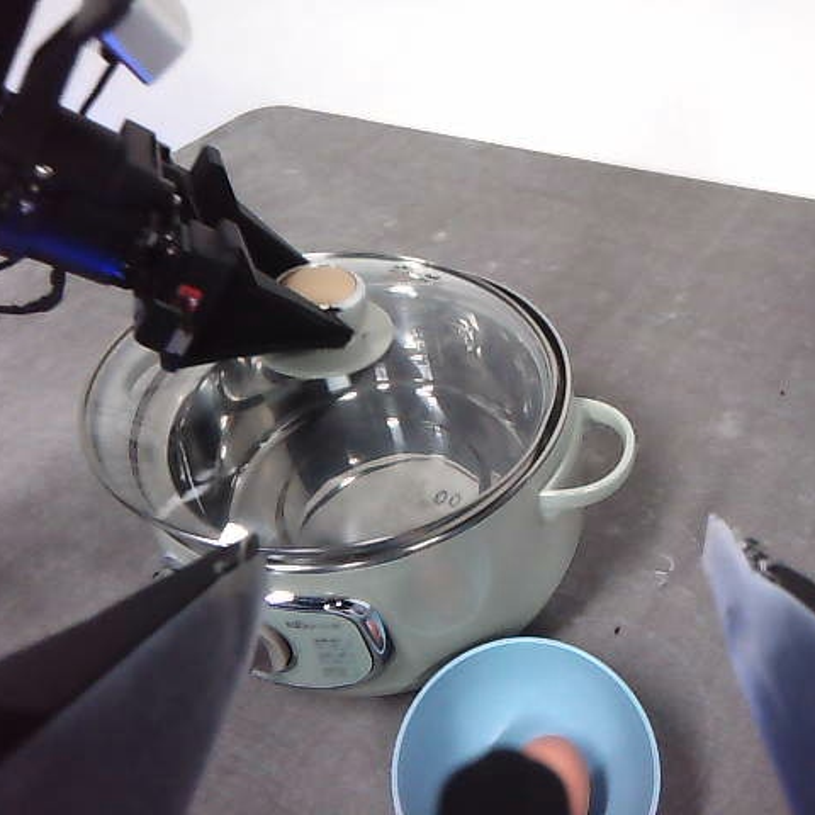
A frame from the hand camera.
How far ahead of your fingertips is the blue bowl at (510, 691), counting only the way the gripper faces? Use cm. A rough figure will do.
About 20 cm.
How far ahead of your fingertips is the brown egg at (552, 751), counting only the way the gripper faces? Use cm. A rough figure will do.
About 16 cm.
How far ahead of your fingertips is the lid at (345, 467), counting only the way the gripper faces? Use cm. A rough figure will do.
About 34 cm.
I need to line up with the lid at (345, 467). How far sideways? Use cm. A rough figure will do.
Left: 10 cm.
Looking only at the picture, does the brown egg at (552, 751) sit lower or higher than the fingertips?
Lower.
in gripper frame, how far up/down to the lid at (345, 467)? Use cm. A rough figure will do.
Down: 15 cm.
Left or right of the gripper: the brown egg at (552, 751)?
Right.
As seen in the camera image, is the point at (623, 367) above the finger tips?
Yes.
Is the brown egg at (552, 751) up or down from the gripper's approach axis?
Down.
